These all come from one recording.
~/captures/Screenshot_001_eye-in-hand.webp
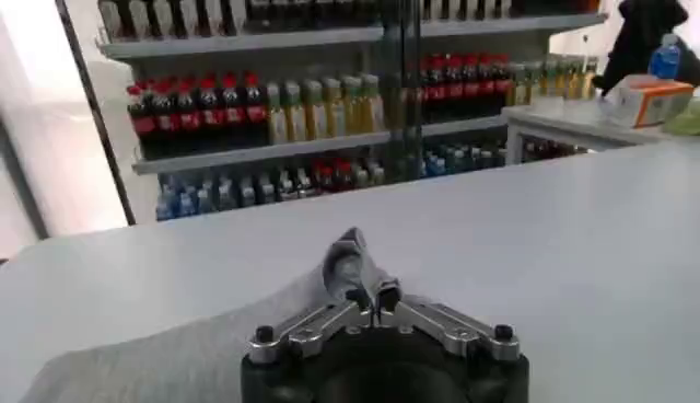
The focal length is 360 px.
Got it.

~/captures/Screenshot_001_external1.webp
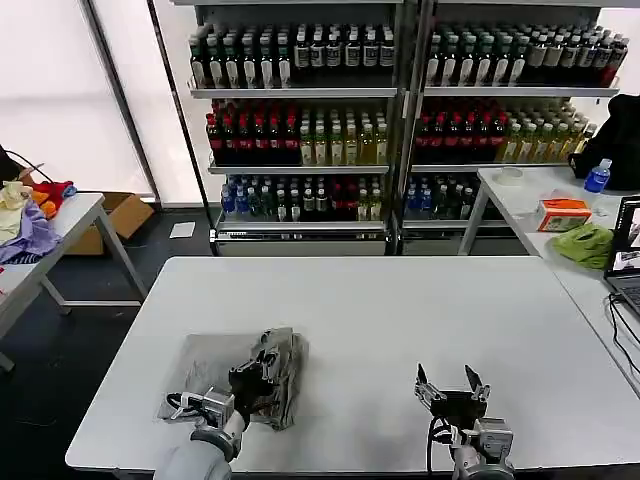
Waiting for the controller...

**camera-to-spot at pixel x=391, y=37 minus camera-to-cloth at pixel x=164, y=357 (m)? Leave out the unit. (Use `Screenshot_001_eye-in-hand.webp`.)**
0.935

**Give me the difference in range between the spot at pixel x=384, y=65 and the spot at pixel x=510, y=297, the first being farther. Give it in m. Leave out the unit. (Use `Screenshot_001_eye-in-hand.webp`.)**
0.993

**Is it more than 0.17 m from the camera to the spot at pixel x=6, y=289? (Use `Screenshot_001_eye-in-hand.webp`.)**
Yes.

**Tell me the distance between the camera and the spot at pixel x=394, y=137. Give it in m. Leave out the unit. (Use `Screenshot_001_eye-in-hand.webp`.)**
1.341

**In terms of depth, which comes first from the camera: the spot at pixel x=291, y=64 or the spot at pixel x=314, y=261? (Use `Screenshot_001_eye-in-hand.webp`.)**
spot at pixel x=314, y=261

